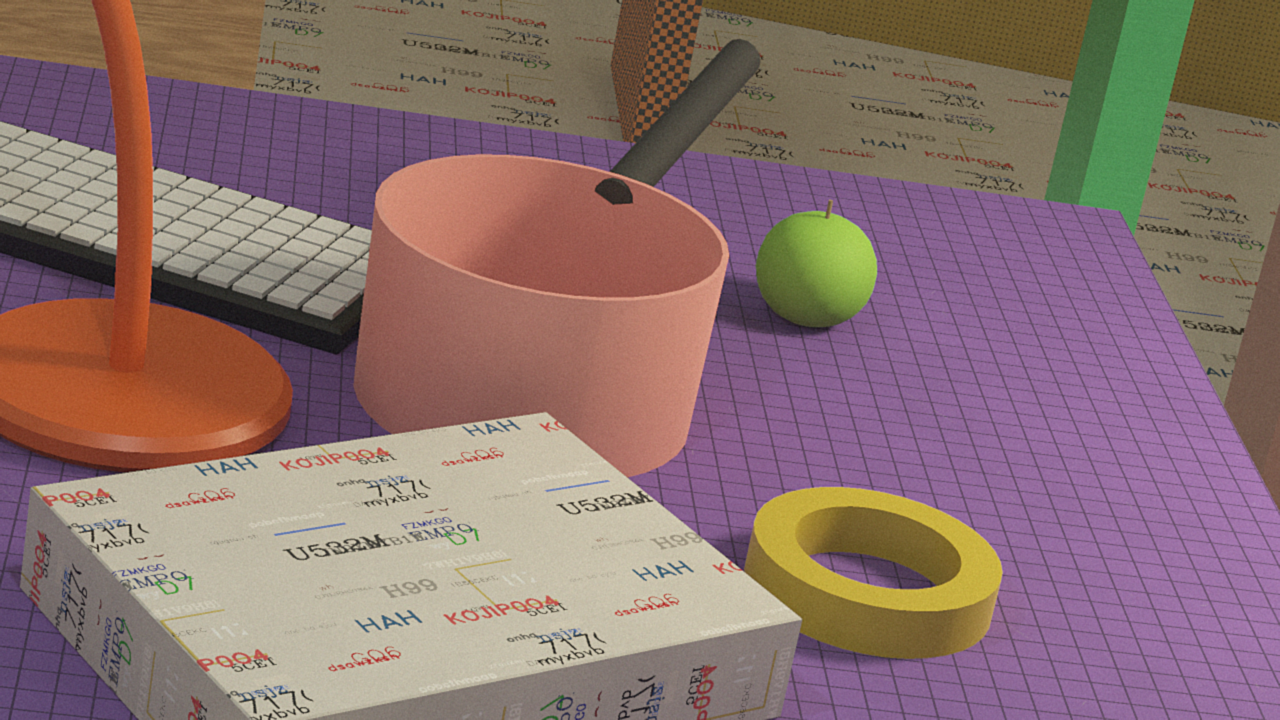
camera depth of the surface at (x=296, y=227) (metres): 1.66
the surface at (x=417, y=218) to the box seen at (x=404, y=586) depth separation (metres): 0.30
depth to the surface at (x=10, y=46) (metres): 3.17
